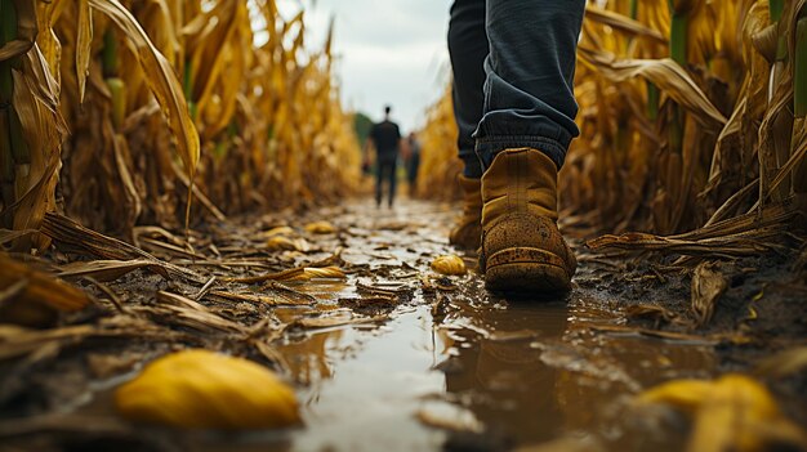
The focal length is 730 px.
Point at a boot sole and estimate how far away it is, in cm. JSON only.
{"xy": [526, 272], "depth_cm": 77.9}
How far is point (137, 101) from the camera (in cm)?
122.3
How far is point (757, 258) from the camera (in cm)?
76.0
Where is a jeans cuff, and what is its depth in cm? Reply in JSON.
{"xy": [521, 142], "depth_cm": 84.6}
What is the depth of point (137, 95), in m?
1.217
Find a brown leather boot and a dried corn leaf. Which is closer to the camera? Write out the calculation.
Brown leather boot: pixel (524, 226), depth: about 80.6 cm
Dried corn leaf: pixel (660, 80), depth: about 104.1 cm
Comparison: 80.6 < 104.1
Closer: brown leather boot
